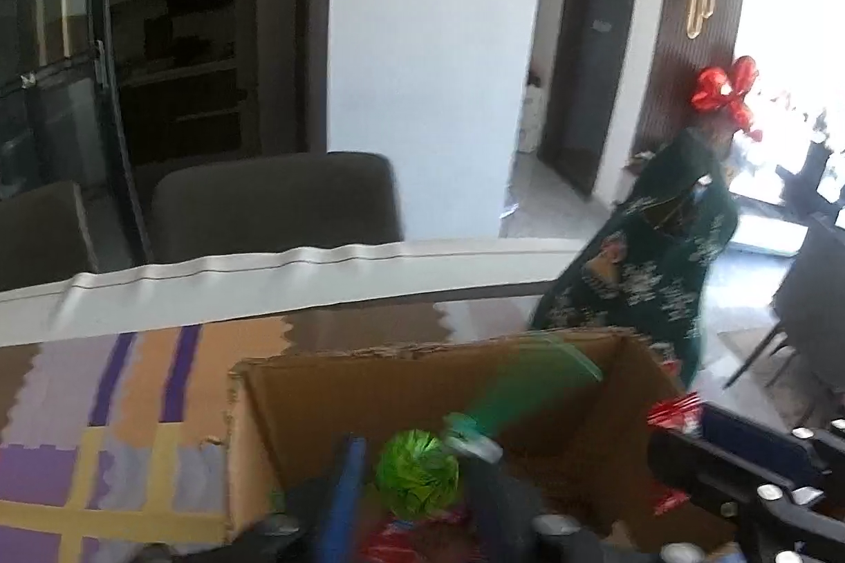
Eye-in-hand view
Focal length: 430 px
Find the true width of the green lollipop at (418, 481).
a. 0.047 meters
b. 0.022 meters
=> b
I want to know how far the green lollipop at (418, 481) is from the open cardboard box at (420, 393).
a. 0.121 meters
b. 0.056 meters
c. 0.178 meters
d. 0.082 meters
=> a
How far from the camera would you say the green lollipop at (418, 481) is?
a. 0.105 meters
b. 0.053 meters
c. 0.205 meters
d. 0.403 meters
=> a
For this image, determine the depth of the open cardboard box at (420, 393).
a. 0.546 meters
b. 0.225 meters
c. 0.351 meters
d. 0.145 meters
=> b
